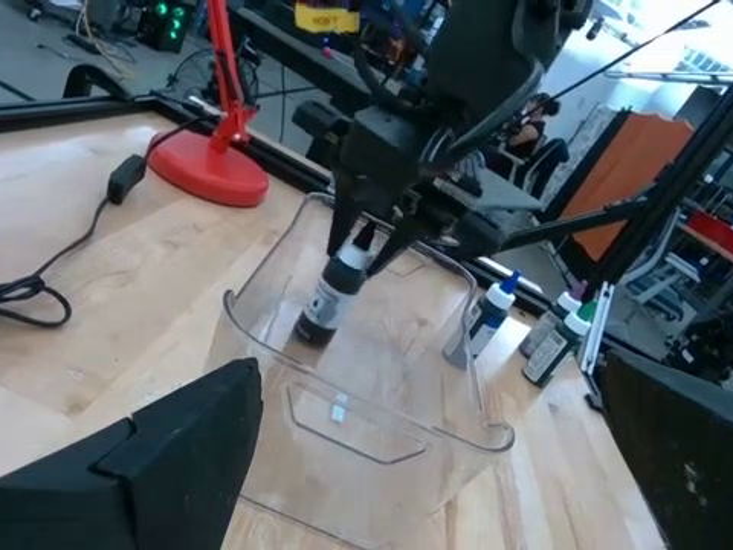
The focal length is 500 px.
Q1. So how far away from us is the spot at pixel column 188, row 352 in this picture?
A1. Roughly 35.5cm

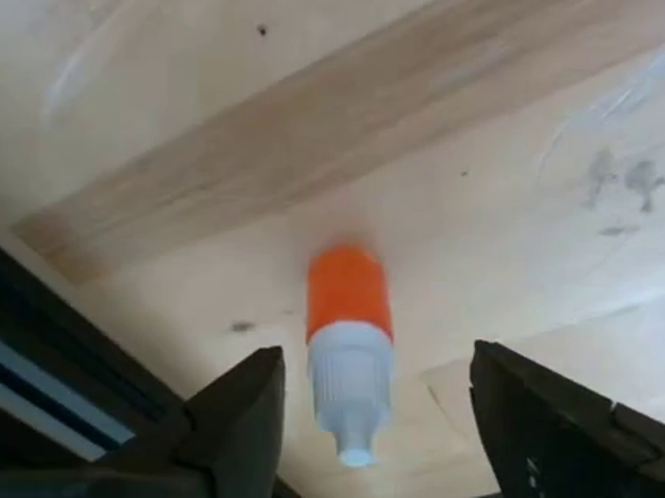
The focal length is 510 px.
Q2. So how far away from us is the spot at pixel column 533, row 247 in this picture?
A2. Roughly 12.2cm

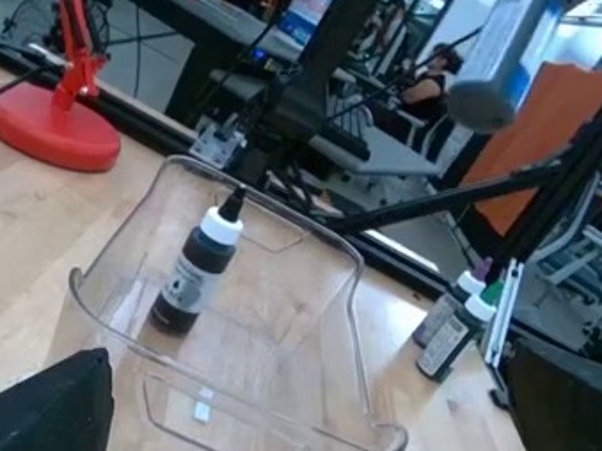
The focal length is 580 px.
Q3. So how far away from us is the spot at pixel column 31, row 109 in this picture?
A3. Roughly 57.3cm

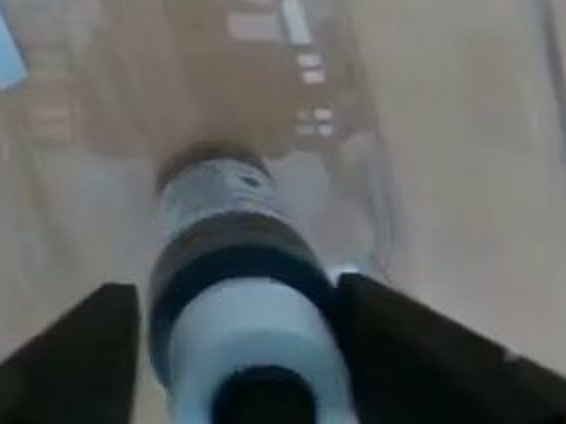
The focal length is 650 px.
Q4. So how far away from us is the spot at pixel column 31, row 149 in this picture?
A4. Roughly 16.2cm

